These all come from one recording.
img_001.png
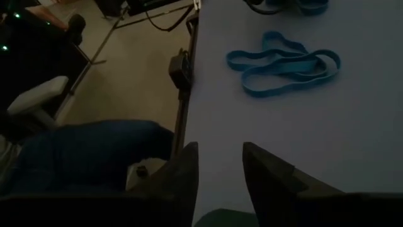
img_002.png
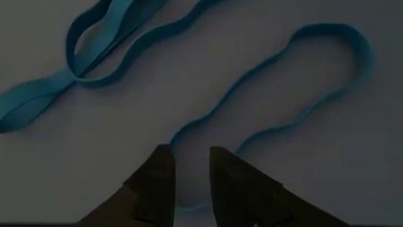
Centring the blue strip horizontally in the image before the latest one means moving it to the left.
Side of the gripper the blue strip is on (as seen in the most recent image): left
